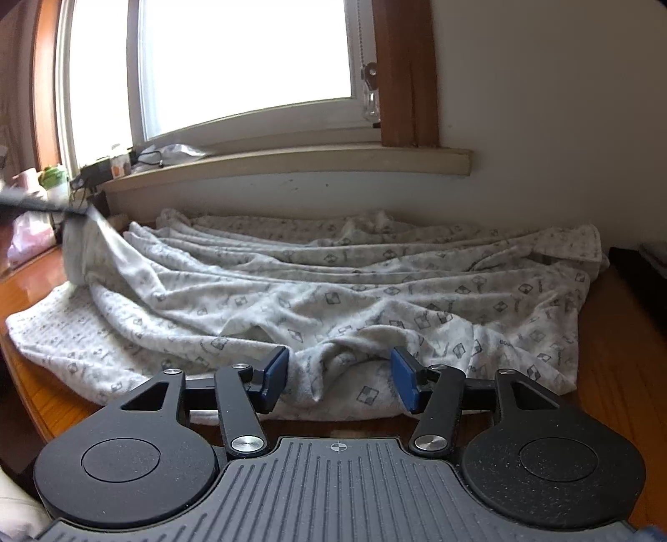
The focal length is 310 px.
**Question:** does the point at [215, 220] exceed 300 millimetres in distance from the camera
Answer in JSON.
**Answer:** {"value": true}

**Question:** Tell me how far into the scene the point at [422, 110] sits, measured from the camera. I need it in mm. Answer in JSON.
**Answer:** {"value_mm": 320}

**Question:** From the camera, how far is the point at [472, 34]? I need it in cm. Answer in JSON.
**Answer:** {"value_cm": 25.2}

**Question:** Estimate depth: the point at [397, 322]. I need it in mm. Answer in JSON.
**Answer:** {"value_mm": 213}

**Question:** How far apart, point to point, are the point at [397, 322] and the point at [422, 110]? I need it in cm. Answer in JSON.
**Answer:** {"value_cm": 25.8}

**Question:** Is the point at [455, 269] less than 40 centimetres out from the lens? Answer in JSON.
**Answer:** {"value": true}

